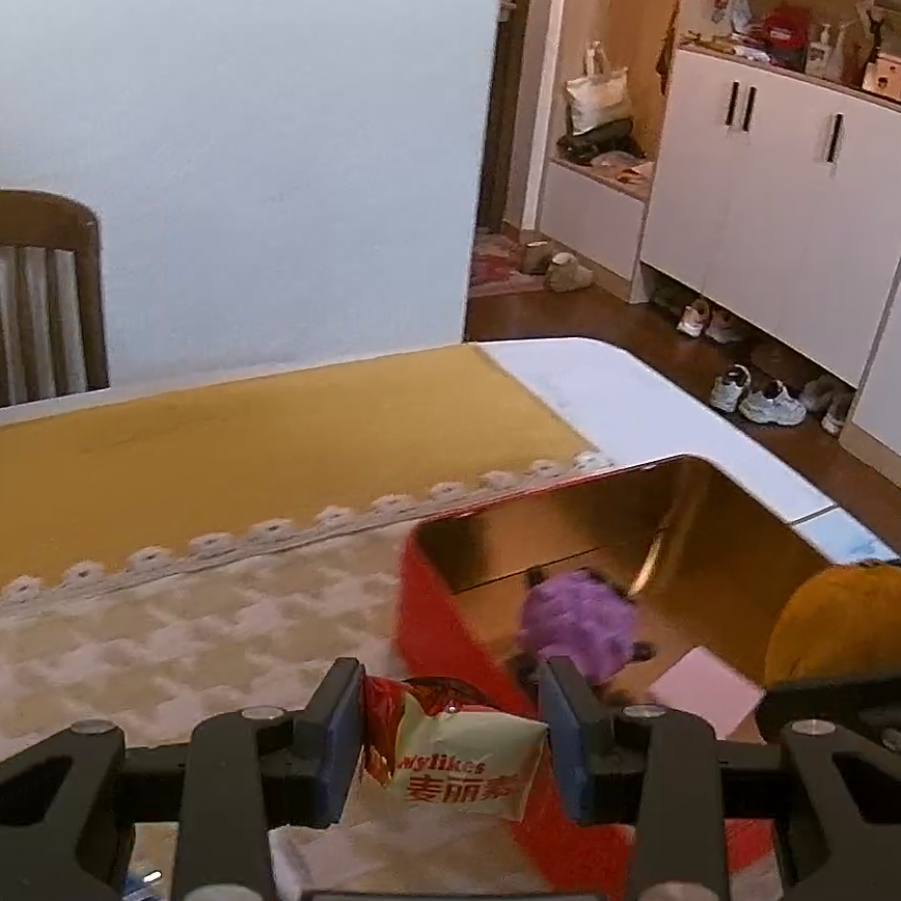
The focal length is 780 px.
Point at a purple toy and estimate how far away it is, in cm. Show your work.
Position in the image: (578, 612)
Opposite edges: (526, 599), (636, 648)
Apparent size = √((636 - 526)² + (648 - 599)²) = 120 px
True size ≈ 5.2 cm
Distance = focal length × true size / apparent size = 780 × 5.2 / 120 = 33.8 cm
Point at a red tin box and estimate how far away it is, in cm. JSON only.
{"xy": [452, 617], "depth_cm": 29.4}
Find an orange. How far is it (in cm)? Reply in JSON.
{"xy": [866, 625], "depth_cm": 15.1}
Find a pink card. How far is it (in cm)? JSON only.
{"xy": [706, 686], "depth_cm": 32.9}
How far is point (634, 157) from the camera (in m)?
2.776
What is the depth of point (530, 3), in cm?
263.4
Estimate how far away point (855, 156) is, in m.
1.776
